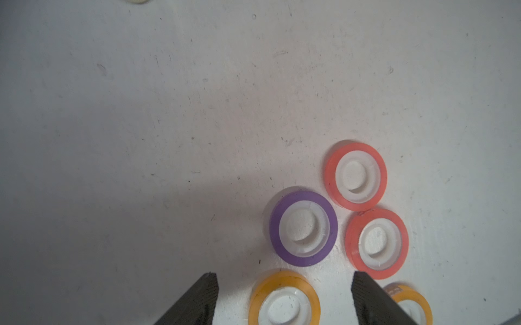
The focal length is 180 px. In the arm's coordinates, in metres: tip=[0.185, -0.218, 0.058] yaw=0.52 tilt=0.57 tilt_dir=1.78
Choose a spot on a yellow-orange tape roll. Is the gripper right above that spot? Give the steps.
Yellow-orange tape roll: pixel (277, 286)
Going straight down, the gripper lands at: (259, 244)
Error right in the picture: about 0.012 m
Error up in the picture: about -0.027 m
Picture right, in the arm's axes = (cos(yaw), sin(yaw)) = (cos(0.52), sin(0.52)) = (0.868, 0.497)
Picture up, in the arm's axes = (-sin(yaw), cos(yaw)) = (-0.497, 0.868)
Move = error right * picture right + error up * picture up = 0.012 * (0.868, 0.497) + (-0.027) * (-0.497, 0.868) = (0.024, -0.017) m
New position = tip + move = (0.185, -0.218) + (0.024, -0.017) = (0.209, -0.235) m
Distance to move = sqrt(0.024^2 + (-0.017)^2) = 0.029 m
Lined up (within 0.02 m)? 0.029 >= 0.02, so no
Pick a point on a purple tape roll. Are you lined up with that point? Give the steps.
Purple tape roll: pixel (304, 252)
Going straight down, the gripper lands at: (259, 244)
Error right in the picture: about 0.035 m
Error up in the picture: about -0.006 m
Picture right, in the arm's axes = (cos(yaw), sin(yaw)) = (cos(0.52), sin(0.52)) = (0.868, 0.497)
Picture up, in the arm's axes = (-sin(yaw), cos(yaw)) = (-0.497, 0.868)
Move = error right * picture right + error up * picture up = 0.035 * (0.868, 0.497) + (-0.006) * (-0.497, 0.868) = (0.033, 0.012) m
New position = tip + move = (0.185, -0.218) + (0.033, 0.012) = (0.218, -0.206) m
Distance to move = sqrt(0.033^2 + 0.012^2) = 0.035 m
Lined up (within 0.02 m)? 0.035 >= 0.02, so no
